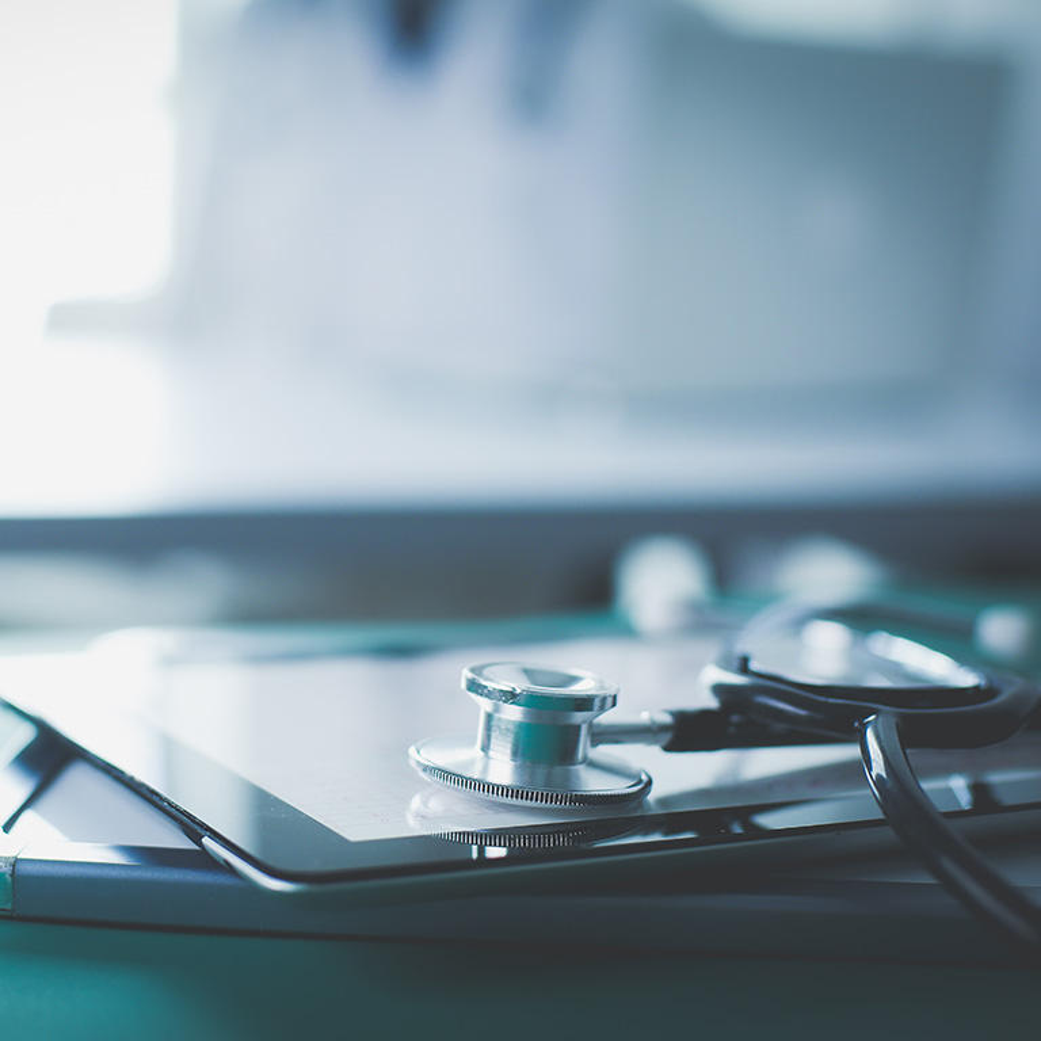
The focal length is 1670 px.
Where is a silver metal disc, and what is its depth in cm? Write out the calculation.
Position in the image: (530, 776)
Edge pixels: (411, 759), (647, 792)
Span in the image = √((647 − 411)² + (792 − 759)²) = 238 px
Physical span ≈ 4.4 cm
Distance = focal length × physical span / span in the image = 1670 × 4.4 / 238 = 30.9 cm
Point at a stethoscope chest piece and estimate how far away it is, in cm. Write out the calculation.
Position in the image: (532, 740)
Edge pixels: (410, 748), (648, 778)
Span in the image = √((648 − 410)² + (778 − 748)²) = 240 px
Physical span ≈ 4.5 cm
Distance = focal length × physical span / span in the image = 1670 × 4.5 / 240 = 31.3 cm
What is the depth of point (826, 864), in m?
0.315
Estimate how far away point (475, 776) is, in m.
0.307
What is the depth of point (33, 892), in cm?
29.8
